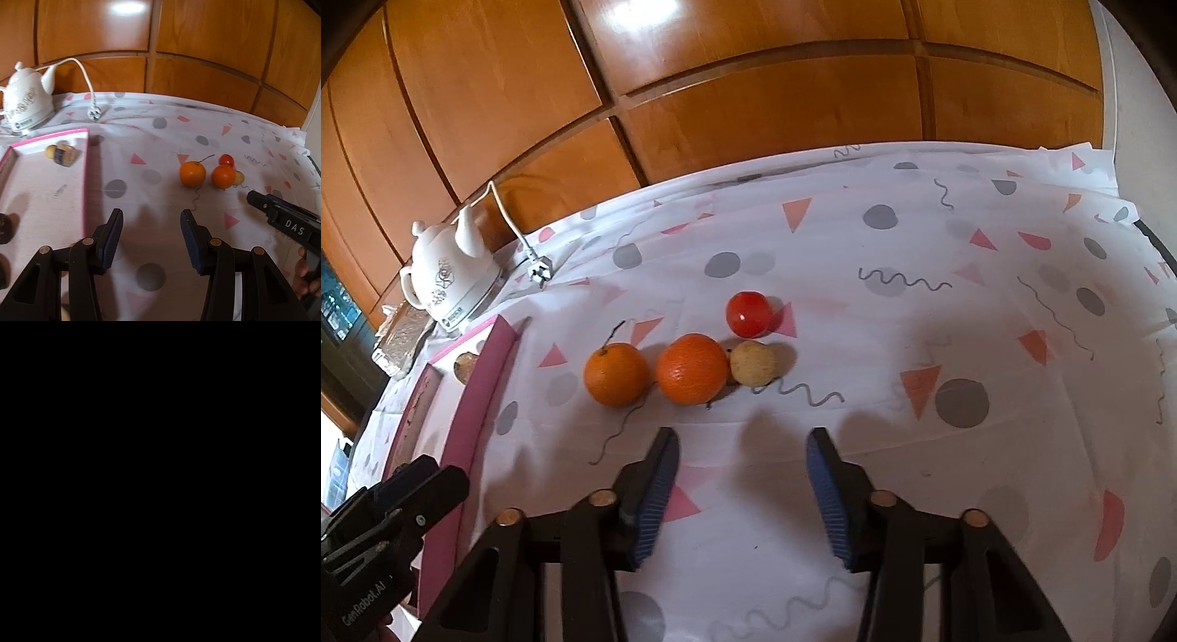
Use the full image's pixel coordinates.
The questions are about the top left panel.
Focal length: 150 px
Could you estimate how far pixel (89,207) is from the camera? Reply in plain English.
I'd estimate 16.3 cm.
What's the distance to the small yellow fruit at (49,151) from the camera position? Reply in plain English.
19.5 cm or so.
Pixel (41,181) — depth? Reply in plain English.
Pixel (41,181) sits about 17.6 cm away.
